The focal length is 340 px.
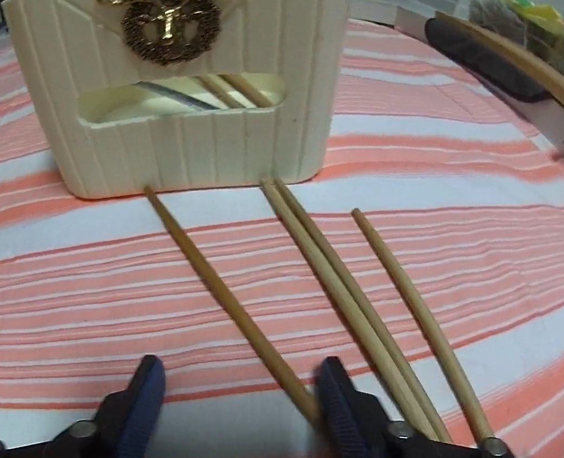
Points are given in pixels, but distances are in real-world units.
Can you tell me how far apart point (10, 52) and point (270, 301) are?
620mm

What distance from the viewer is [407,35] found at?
0.517m

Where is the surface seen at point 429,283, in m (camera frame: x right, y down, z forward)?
(0.072, 0.024, 0.152)

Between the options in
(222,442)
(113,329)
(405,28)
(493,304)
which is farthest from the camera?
(405,28)

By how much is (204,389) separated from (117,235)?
0.089 m

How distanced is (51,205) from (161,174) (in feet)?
0.237

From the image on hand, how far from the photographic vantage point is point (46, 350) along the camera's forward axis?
0.108 meters

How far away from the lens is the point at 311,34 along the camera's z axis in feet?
0.412

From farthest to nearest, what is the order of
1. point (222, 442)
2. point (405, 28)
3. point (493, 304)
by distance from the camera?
point (405, 28), point (493, 304), point (222, 442)

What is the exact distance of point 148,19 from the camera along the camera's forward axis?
0.106m

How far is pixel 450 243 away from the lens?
0.172m

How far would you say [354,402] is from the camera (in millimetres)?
87

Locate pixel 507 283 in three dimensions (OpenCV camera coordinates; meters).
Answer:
(0.128, 0.025, 0.158)

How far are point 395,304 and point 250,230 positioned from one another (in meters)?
0.075

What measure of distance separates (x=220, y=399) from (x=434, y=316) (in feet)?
0.327

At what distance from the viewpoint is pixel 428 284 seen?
151 mm

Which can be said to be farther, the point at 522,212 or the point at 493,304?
the point at 522,212

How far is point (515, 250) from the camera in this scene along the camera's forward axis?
17.6cm

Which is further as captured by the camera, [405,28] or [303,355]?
[405,28]

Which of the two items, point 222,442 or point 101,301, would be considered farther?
point 101,301

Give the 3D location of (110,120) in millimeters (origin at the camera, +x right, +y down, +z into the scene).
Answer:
(-80, -55, 141)

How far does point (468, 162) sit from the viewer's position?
23.0 centimetres

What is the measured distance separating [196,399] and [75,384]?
1.94 inches
